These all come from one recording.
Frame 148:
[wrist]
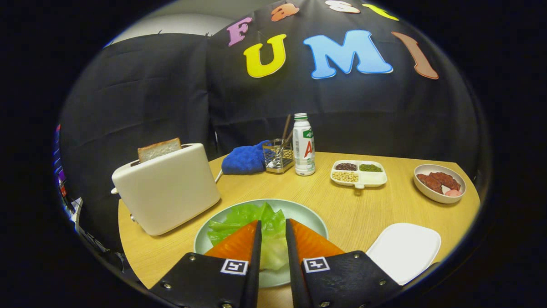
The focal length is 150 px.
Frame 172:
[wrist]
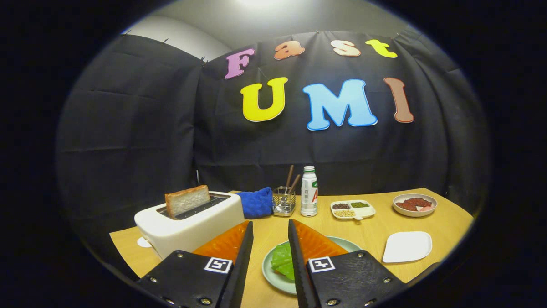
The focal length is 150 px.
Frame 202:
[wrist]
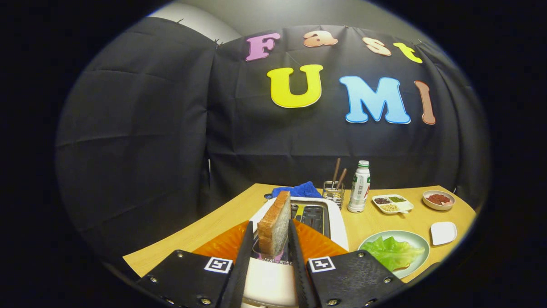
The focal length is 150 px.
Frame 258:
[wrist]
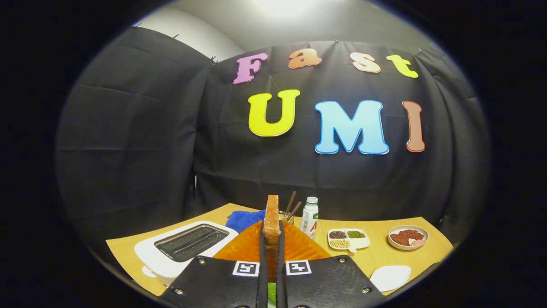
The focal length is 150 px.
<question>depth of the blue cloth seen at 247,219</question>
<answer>It's about 510 mm away.</answer>
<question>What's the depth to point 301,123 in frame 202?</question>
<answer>I'd say 743 mm.</answer>
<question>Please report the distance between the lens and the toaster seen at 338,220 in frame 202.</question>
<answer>I'd estimate 161 mm.</answer>
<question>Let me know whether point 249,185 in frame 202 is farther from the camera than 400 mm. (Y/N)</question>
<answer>Y.</answer>
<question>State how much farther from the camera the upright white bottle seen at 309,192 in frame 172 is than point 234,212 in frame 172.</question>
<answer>It's 229 mm deeper.</answer>
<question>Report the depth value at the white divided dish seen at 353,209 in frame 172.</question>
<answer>Maybe 458 mm.</answer>
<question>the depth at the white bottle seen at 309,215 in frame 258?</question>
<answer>Approximately 438 mm.</answer>
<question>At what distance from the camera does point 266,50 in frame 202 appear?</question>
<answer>Looks like 783 mm.</answer>
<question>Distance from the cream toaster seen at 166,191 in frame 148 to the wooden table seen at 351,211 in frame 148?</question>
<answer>Looks like 358 mm.</answer>
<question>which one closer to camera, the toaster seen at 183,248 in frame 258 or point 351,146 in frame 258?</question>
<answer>The toaster seen at 183,248 in frame 258, it seems.</answer>
